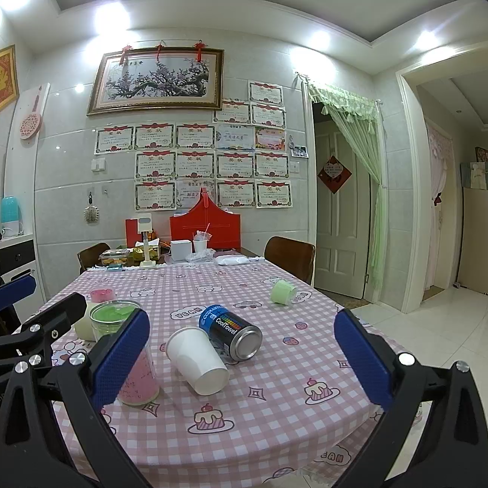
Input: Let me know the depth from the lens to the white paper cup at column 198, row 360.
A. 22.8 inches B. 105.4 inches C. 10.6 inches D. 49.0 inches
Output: C
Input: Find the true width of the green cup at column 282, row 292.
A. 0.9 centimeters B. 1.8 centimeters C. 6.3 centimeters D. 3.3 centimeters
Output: C
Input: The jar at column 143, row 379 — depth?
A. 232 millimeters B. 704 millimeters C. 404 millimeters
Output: A
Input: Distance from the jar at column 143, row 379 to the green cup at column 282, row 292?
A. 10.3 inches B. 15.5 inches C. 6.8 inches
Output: B
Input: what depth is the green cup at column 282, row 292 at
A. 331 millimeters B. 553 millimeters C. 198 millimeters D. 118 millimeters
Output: B
